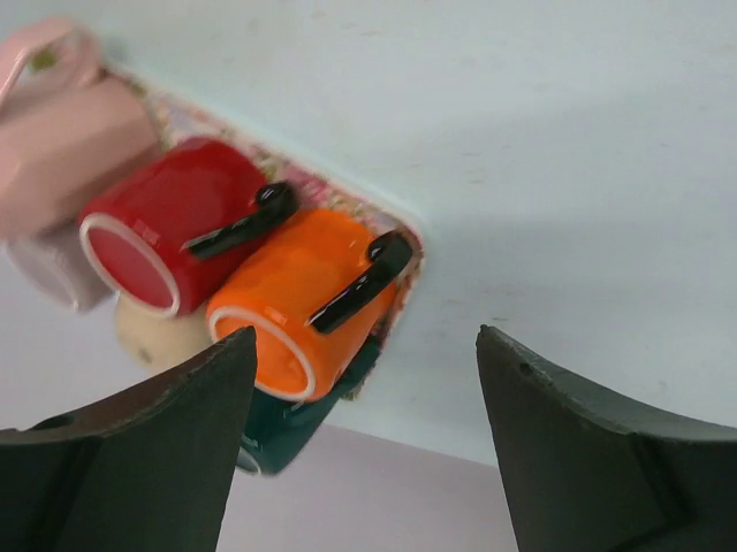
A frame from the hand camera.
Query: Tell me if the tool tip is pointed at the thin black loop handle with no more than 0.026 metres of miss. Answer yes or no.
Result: No.
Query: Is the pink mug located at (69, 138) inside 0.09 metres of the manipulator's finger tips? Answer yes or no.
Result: No.
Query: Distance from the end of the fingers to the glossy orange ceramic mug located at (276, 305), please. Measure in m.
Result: 0.086 metres.
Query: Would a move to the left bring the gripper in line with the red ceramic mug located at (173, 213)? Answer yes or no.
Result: Yes.
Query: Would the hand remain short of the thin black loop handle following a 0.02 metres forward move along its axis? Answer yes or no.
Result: Yes.
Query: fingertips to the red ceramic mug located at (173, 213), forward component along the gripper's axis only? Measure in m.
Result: 0.097 metres.
